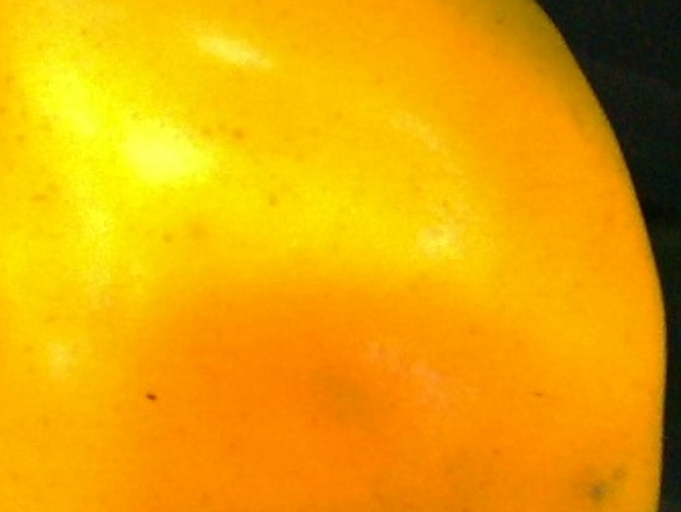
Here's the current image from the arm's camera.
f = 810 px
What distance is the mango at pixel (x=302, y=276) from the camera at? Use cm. Approximately 6 centimetres
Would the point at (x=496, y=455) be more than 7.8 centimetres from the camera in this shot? No
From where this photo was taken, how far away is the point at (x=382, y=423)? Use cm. Approximately 6 centimetres
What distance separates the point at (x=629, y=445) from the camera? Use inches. Approximately 3 inches
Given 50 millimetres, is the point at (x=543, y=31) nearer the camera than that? No
